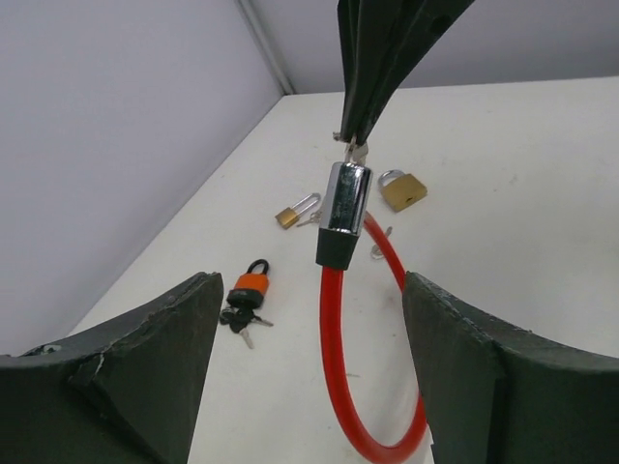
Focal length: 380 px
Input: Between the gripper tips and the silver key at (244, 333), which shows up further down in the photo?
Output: In the photo, the silver key at (244, 333) appears further down.
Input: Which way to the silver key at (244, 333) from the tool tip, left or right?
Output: Left, I think.
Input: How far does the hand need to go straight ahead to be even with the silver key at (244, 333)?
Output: Still 11.9 cm.
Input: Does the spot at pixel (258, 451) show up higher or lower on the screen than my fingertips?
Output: In the image, the spot at pixel (258, 451) appears lower than the fingertips.
